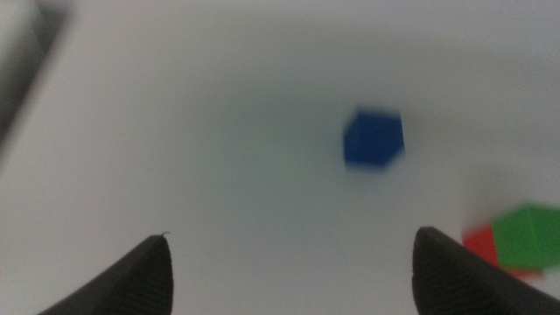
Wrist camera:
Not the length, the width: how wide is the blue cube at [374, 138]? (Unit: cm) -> Best guess: 6.9 cm.
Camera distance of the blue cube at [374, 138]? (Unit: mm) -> Estimated at 430 mm.
